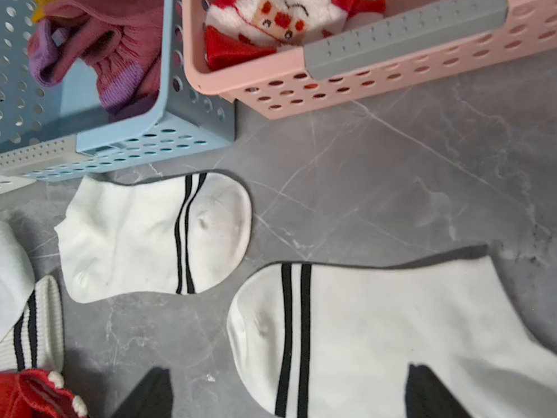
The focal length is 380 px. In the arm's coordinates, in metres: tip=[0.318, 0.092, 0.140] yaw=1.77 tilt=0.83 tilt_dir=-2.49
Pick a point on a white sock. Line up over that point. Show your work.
White sock: at (374, 322)
Spot straight below the gripper: (379, 331)
Gap right in the picture: about -0.002 m
Gap up in the picture: about 0.004 m
Picture right, in the arm's axes = (cos(yaw), sin(yaw)) = (cos(1.77), sin(1.77)) = (-0.198, 0.980)
Picture up, in the arm's axes = (-sin(yaw), cos(yaw)) = (-0.980, -0.198)
Move = gap right * picture right + gap up * picture up = -0.002 * (-0.198, 0.980) + 0.004 * (-0.980, -0.198) = (-0.004, -0.003) m
New position = tip + move = (0.318, 0.092) + (-0.004, -0.003) = (0.314, 0.089) m
Distance to move = sqrt((-0.004)^2 + (-0.003)^2) = 0.005 m
Lined up to begin with (within 0.02 m)? 0.005 < 0.02, so yes
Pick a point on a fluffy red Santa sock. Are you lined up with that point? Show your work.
Fluffy red Santa sock: at (291, 10)
Spot straight below the gripper: (379, 331)
Gap right in the picture: about -0.030 m
Gap up in the picture: about 0.164 m
Picture right, in the arm's axes = (cos(yaw), sin(yaw)) = (cos(1.77), sin(1.77)) = (-0.198, 0.980)
Picture up, in the arm's axes = (-sin(yaw), cos(yaw)) = (-0.980, -0.198)
Move = gap right * picture right + gap up * picture up = -0.030 * (-0.198, 0.980) + 0.164 * (-0.980, -0.198) = (-0.155, -0.062) m
New position = tip + move = (0.318, 0.092) + (-0.155, -0.062) = (0.163, 0.030) m
Distance to move = sqrt((-0.155)^2 + (-0.062)^2) = 0.167 m
Lined up (within 0.02 m)? 0.167 >= 0.02, so no
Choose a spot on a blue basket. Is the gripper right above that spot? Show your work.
Blue basket: at (22, 128)
Spot straight below the gripper: (379, 331)
Gap right in the picture: about -0.284 m
Gap up in the picture: about 0.139 m
Picture right, in the arm's axes = (cos(yaw), sin(yaw)) = (cos(1.77), sin(1.77)) = (-0.198, 0.980)
Picture up, in the arm's axes = (-sin(yaw), cos(yaw)) = (-0.980, -0.198)
Move = gap right * picture right + gap up * picture up = -0.284 * (-0.198, 0.980) + 0.139 * (-0.980, -0.198) = (-0.080, -0.306) m
New position = tip + move = (0.318, 0.092) + (-0.080, -0.306) = (0.238, -0.214) m
Distance to move = sqrt((-0.080)^2 + (-0.306)^2) = 0.316 m
Lined up (within 0.02 m)? 0.316 >= 0.02, so no
